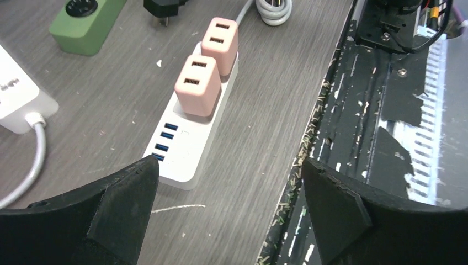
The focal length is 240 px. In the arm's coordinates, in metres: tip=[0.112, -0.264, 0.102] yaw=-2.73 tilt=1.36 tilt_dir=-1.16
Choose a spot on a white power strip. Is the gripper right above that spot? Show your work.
White power strip: pixel (185, 152)
Where the gripper would land: (228, 195)
Error right in the picture ≈ -0.039 m
Error up in the picture ≈ 0.030 m
Picture right, in the arm's axes = (cos(yaw), sin(yaw)) = (cos(-2.73), sin(-2.73)) = (-0.916, -0.400)
Picture up, in the arm's axes = (-sin(yaw), cos(yaw)) = (0.400, -0.916)
Move = error right × picture right + error up × picture up = -0.039 × (-0.916, -0.400) + 0.030 × (0.400, -0.916) = (0.048, -0.012) m
Goal = tip + move = (0.112, -0.264) + (0.048, -0.012) = (0.160, -0.276) m
Length of the move = √(0.048² + (-0.012)²) = 0.049 m
Lined up (within 0.02 m)? 0.049 ≥ 0.02, so no
